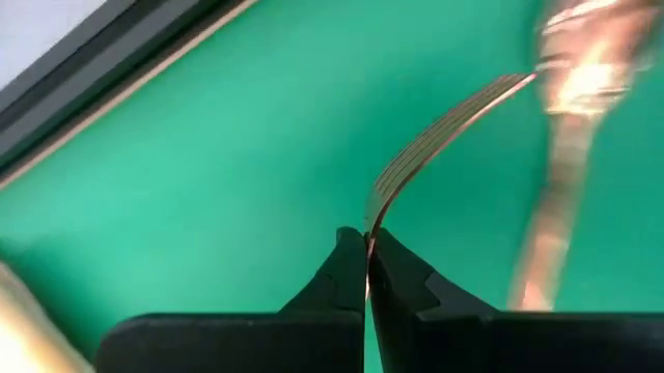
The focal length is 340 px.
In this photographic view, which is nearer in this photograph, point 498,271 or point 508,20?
point 508,20

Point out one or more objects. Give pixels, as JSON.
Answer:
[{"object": "copper fork", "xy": [436, 140]}]

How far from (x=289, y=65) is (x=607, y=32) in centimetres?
11.3

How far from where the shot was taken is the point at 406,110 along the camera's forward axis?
0.426 ft

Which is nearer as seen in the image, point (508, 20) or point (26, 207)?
point (508, 20)

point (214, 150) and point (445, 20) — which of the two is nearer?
point (445, 20)

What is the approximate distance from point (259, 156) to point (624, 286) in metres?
0.157

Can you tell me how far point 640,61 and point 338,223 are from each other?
123mm

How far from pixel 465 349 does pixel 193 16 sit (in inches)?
5.47

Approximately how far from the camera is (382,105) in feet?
0.429

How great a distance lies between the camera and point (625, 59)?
11.6 centimetres

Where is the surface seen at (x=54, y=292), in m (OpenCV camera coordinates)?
(-0.147, 0.054, 0.174)

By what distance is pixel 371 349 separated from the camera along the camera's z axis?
0.153 metres

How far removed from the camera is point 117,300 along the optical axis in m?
0.170

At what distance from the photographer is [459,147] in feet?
0.426

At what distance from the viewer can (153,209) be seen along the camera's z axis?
0.155 meters

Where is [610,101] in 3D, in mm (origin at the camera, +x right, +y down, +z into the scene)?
(99, -32, 119)

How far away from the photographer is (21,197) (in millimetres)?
164
